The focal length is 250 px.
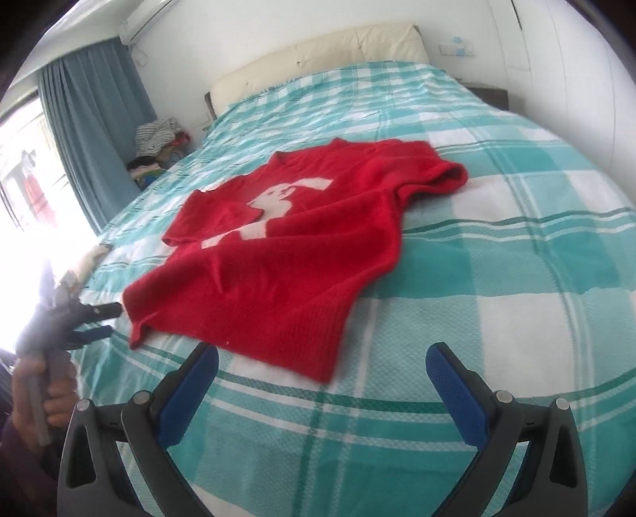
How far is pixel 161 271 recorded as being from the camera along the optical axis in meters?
0.244

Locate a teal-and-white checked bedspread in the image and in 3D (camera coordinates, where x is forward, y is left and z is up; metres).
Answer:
[496, 278], at (0.151, -0.132, -0.004)

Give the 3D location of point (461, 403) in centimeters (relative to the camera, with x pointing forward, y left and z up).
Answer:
(7.0, -5.2, -4.7)

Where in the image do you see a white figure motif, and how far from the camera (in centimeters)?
[274,206], 33.5 centimeters

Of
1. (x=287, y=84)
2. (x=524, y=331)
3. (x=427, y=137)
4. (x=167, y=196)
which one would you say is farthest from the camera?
(x=287, y=84)

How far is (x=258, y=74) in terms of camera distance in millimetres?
1281

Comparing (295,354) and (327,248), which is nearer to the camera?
(295,354)

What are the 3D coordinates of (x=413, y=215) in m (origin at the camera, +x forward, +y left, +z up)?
(0.239, -0.097, 0.061)

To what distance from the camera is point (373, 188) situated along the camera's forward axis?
269 mm

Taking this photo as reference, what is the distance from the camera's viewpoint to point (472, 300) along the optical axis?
14.7 centimetres

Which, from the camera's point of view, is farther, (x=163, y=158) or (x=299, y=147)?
(x=163, y=158)

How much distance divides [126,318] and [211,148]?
1.337m

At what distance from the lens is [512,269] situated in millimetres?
150

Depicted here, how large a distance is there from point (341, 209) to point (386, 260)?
70mm

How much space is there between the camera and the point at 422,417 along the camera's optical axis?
10.9 cm

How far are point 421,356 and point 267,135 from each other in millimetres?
985

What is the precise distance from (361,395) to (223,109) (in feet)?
6.964

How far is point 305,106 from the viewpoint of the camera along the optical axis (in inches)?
43.30

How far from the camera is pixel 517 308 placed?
0.128 metres
